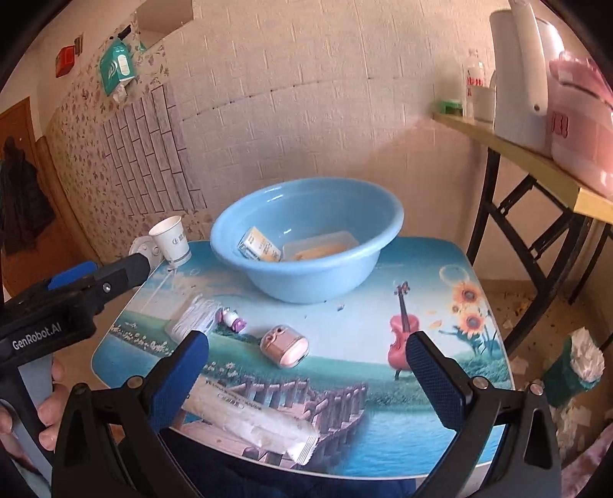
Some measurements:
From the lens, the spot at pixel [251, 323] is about 0.29m away.
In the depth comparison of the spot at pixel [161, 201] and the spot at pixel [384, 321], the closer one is the spot at pixel [384, 321].
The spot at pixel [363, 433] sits 0.16m from the camera.
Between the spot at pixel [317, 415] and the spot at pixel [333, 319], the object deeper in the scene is the spot at pixel [333, 319].
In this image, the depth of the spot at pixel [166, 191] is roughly 0.93m.
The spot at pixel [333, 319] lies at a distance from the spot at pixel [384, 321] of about 0.06m.
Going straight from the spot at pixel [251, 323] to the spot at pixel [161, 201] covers 1.04m.
